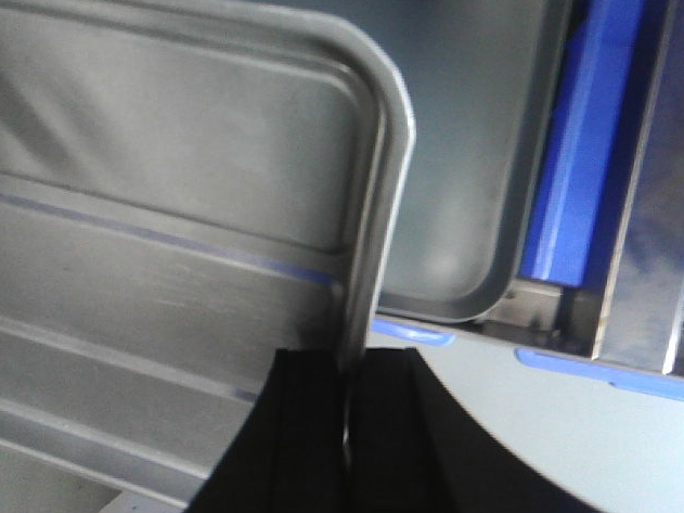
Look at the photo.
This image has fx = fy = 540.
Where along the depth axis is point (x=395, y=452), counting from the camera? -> 0.081 metres.
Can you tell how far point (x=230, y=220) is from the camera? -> 0.135 metres.
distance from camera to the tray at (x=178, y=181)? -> 0.137 metres.
